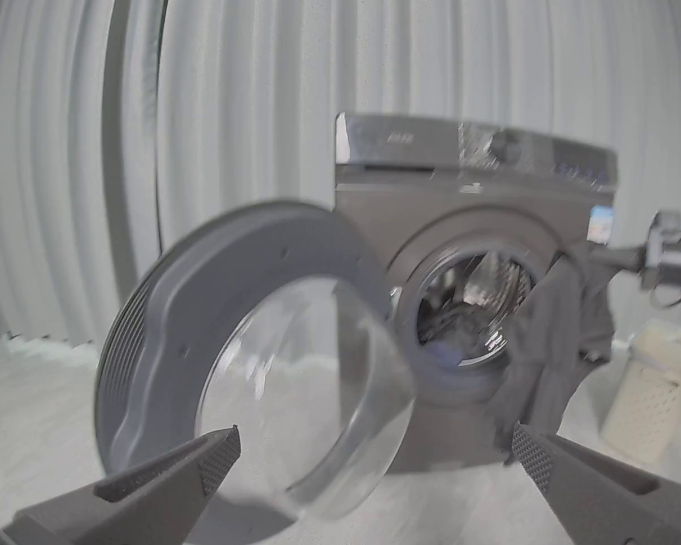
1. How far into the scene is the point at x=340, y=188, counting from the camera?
It's 493 mm away.
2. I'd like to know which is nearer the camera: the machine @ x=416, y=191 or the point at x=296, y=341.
I'd say the point at x=296, y=341.
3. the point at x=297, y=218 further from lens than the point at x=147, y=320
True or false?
True.
